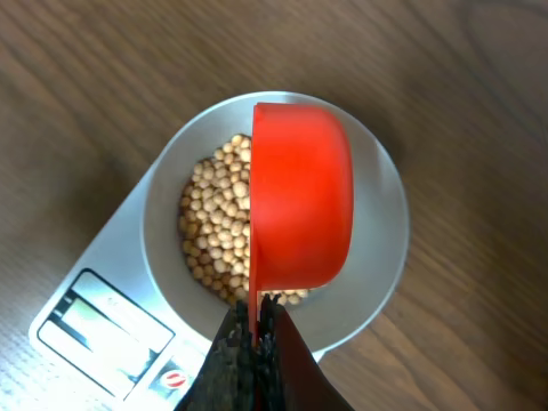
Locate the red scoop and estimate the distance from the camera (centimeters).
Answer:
(300, 195), 9.2 centimeters

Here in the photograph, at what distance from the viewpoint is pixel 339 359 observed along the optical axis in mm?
252

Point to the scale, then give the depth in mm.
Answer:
(111, 280), 213 mm

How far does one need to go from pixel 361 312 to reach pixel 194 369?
0.111 metres

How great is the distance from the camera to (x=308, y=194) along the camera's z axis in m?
0.092

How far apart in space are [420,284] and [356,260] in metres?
0.089

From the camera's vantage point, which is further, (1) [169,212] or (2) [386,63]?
(2) [386,63]

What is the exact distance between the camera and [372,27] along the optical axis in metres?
0.263

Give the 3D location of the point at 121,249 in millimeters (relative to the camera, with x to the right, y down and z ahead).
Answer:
(-90, 26, 213)

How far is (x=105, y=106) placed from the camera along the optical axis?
23.6 centimetres

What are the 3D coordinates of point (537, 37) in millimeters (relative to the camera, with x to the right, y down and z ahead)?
(189, -122, 280)

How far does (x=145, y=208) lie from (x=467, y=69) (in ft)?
0.803

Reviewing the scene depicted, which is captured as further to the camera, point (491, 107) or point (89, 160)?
point (491, 107)

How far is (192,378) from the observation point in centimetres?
22.0

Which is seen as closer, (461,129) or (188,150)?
(188,150)

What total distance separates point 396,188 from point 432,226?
0.356ft

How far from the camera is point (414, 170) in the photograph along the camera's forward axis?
26.4 centimetres

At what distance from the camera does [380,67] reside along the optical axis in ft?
0.863

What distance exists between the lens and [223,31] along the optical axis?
0.248 m
